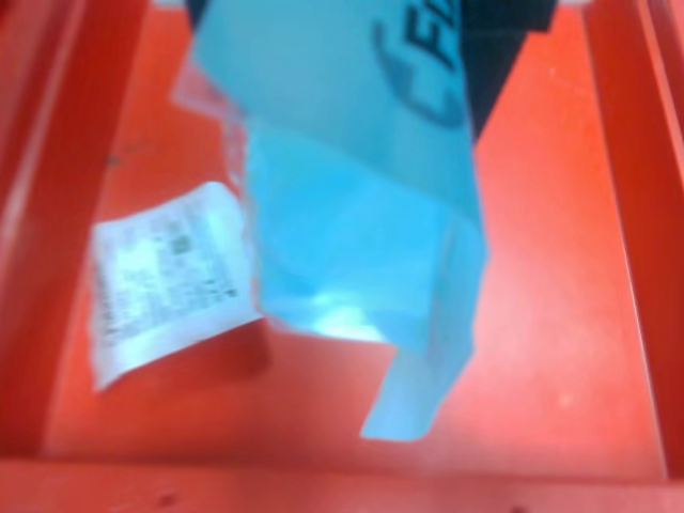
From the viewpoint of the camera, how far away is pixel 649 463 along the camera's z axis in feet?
0.863

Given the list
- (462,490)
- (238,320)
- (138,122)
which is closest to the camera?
(462,490)

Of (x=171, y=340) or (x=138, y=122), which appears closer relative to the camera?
(x=171, y=340)

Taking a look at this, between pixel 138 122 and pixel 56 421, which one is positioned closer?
pixel 56 421

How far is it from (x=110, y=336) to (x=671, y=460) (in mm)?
231

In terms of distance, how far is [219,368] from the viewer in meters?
0.287

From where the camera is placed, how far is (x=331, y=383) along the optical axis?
0.927 feet

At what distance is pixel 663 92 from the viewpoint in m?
0.289

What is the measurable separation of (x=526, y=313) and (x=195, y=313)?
0.478 ft

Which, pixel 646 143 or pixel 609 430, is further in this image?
pixel 646 143

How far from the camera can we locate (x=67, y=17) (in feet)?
0.984

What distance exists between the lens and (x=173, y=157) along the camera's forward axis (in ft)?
1.116

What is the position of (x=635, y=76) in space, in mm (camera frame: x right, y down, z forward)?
(140, -83, 314)

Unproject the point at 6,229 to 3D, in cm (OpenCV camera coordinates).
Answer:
(-12.9, -0.8, 25.3)

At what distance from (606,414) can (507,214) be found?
101 millimetres

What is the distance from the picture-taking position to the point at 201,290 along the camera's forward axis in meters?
0.271

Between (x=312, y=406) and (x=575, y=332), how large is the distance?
12.0 cm

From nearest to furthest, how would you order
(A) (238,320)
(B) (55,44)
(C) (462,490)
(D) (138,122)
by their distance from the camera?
(C) (462,490), (A) (238,320), (B) (55,44), (D) (138,122)

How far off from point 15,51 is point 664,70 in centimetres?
28.3

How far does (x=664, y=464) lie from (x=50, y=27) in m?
0.317

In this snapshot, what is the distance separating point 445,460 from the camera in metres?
0.267

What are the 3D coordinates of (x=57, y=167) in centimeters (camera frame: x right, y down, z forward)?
(-12.6, -3.6, 28.9)

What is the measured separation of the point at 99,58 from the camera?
33.1 centimetres
